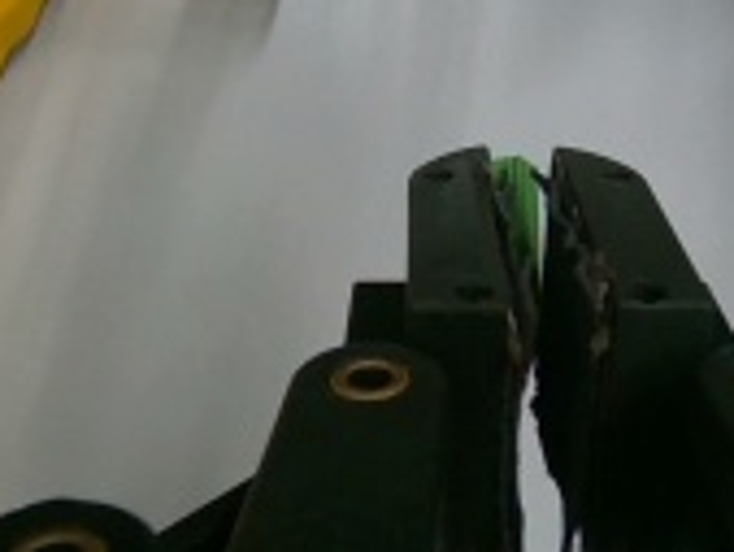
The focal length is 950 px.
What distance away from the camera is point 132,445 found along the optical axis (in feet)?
0.815

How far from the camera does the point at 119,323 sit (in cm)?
26.1

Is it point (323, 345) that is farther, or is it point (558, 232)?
point (323, 345)

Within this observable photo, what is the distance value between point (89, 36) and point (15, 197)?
58 millimetres

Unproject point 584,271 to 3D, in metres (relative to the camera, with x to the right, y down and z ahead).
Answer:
(0.020, 0.000, 0.085)

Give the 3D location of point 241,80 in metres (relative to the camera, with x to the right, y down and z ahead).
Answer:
(-0.038, -0.061, 0.290)

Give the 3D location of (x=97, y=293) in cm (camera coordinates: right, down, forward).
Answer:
(-7.3, 0.4, 26.4)

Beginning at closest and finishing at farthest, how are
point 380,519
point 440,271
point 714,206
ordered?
point 380,519 → point 440,271 → point 714,206

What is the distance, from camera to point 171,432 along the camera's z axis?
25.0cm

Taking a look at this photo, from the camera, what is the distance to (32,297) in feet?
0.863

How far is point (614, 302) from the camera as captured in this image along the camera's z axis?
0.253ft

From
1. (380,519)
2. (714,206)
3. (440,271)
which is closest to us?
(380,519)

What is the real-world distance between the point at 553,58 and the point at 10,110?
0.167 meters

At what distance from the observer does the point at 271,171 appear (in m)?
0.278

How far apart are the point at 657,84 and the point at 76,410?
19.7 centimetres

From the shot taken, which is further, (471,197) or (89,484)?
(89,484)

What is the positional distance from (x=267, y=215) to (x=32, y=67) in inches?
3.49

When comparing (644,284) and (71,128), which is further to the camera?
(71,128)

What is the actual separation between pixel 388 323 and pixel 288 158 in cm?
20.1

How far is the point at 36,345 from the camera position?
25.8 cm

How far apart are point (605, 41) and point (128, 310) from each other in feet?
0.556

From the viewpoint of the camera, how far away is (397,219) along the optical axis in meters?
0.274

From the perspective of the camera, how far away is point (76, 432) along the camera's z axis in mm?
250
